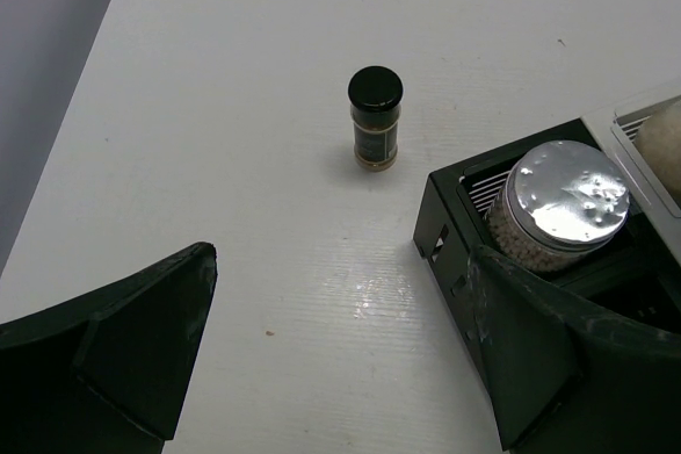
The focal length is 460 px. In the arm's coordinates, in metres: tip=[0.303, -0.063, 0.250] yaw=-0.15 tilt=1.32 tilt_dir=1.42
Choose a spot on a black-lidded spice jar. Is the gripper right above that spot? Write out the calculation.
Black-lidded spice jar: pixel (376, 87)
Where the gripper would land: (350, 348)
Gap right in the picture ≈ 0.020 m
Gap up in the picture ≈ 0.172 m
Picture right, in the arm's axes = (cos(yaw), sin(yaw)) = (cos(-0.15), sin(-0.15)) = (0.989, -0.149)
Picture up, in the arm's axes = (-sin(yaw), cos(yaw)) = (0.149, 0.989)
Move = gap right × picture right + gap up × picture up = 0.020 × (0.989, -0.149) + 0.172 × (0.149, 0.989) = (0.045, 0.167) m
Target = tip + move = (0.303, -0.063) + (0.045, 0.167) = (0.348, 0.104) m
Length of the move = √(0.045² + 0.167²) = 0.173 m
Lined up (within 0.02 m)? 0.173 ≥ 0.02, so no
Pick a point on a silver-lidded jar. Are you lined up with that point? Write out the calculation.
Silver-lidded jar: pixel (562, 204)
Where the gripper would land: (350, 348)
Gap right in the picture ≈ 0.105 m
Gap up in the picture ≈ 0.045 m
Picture right, in the arm's axes = (cos(yaw), sin(yaw)) = (cos(-0.15), sin(-0.15)) = (0.989, -0.149)
Picture up, in the arm's axes = (-sin(yaw), cos(yaw)) = (0.149, 0.989)
Move = gap right × picture right + gap up × picture up = 0.105 × (0.989, -0.149) + 0.045 × (0.149, 0.989) = (0.111, 0.029) m
Target = tip + move = (0.303, -0.063) + (0.111, 0.029) = (0.414, -0.034) m
Length of the move = √(0.111² + 0.029²) = 0.115 m
Lined up (within 0.02 m)? 0.115 ≥ 0.02, so no
